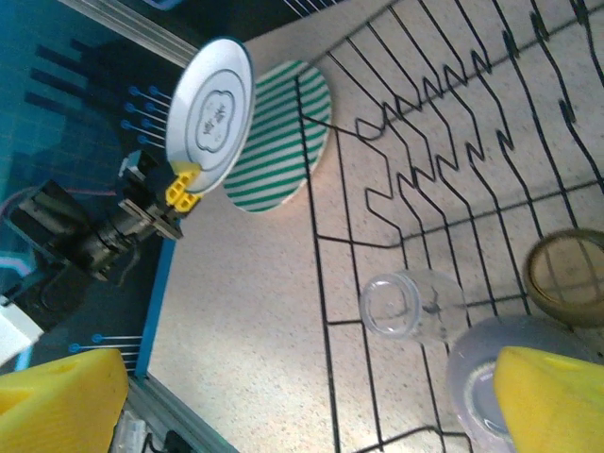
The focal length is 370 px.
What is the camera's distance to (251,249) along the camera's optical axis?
23.98 inches

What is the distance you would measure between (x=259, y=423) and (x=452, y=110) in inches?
19.01

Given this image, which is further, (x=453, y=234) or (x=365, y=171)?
(x=365, y=171)

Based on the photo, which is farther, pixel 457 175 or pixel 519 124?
pixel 457 175

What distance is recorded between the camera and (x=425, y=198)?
1.357 ft

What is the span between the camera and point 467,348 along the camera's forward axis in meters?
0.288

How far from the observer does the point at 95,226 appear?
1.505 ft

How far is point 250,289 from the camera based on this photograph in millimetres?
593

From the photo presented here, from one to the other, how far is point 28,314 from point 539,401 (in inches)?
19.47

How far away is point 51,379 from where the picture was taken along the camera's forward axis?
0.073 meters

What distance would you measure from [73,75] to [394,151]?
2.053 ft

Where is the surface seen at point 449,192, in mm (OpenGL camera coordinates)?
(157, 41, -396)

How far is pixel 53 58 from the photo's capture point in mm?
664

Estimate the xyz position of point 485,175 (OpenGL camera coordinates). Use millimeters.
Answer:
(185, 56, -374)

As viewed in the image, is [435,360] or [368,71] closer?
[435,360]

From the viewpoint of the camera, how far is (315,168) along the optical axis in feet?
1.775

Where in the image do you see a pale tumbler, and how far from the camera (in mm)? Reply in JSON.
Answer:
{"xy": [411, 307], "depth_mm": 296}

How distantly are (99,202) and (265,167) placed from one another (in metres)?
0.380
